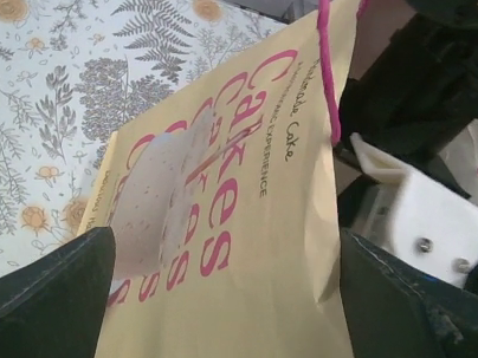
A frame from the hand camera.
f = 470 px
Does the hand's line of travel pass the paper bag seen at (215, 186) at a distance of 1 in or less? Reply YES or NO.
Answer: NO
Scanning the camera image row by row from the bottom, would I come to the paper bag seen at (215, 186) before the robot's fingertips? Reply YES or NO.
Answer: NO
